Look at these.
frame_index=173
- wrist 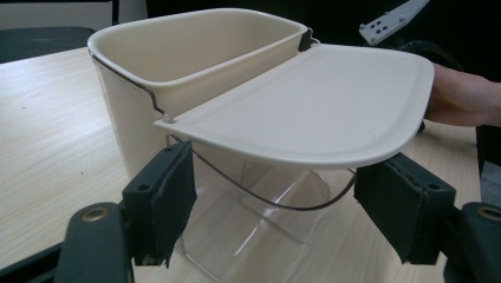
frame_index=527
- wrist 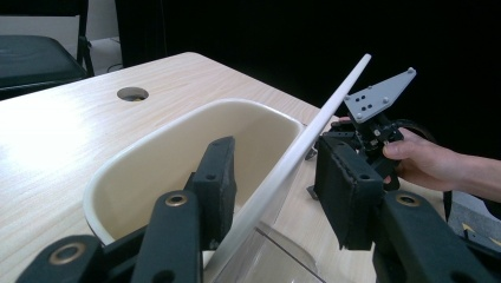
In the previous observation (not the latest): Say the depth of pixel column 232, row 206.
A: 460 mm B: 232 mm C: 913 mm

B

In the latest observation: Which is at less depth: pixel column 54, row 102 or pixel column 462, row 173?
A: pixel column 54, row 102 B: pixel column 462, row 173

B

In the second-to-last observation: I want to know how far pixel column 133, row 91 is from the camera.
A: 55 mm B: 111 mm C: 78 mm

B

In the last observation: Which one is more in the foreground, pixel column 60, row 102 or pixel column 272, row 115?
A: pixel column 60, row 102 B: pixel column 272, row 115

B

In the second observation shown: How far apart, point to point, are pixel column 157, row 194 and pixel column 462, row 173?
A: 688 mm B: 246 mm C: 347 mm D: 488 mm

C

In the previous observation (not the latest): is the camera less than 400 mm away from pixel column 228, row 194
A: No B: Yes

B

